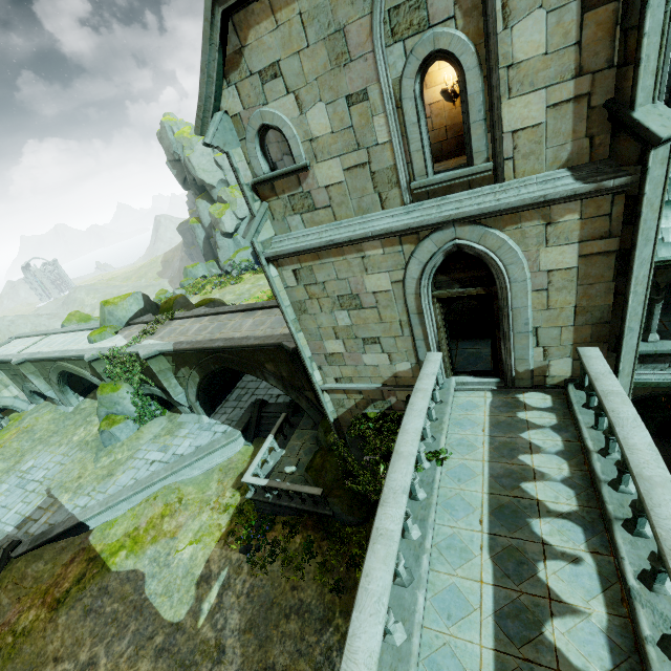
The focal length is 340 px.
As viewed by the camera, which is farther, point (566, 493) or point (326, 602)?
point (326, 602)

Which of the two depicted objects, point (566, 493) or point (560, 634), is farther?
point (566, 493)

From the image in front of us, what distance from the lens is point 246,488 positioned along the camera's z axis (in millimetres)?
15508

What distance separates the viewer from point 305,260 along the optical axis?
8.39 meters

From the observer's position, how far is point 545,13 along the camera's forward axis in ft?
16.0

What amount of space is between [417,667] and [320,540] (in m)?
8.89

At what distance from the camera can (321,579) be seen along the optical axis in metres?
11.2

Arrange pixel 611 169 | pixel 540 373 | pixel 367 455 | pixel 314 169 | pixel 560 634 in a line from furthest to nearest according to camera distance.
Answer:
pixel 367 455 → pixel 540 373 → pixel 314 169 → pixel 611 169 → pixel 560 634

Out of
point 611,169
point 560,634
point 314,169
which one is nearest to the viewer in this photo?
point 560,634

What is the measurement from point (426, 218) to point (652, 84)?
11.9ft

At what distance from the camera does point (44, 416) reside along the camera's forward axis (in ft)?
85.6

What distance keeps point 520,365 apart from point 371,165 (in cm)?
564

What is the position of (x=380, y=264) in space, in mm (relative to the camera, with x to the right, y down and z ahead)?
(1032, -1639, 7770)

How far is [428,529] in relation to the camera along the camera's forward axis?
18.0 feet

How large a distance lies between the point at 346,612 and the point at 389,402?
21.9 feet

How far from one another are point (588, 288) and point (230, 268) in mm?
47723

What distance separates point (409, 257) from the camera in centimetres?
741

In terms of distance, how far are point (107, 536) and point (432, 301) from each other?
18.1 m

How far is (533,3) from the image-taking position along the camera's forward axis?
4863 mm

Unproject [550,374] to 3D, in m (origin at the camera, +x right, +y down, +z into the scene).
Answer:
(5.05, 0.92, 7.87)

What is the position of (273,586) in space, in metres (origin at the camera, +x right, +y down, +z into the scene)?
(-2.19, 8.82, 11.79)

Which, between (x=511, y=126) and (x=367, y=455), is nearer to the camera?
(x=511, y=126)

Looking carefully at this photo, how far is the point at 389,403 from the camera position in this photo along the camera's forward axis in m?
10.3
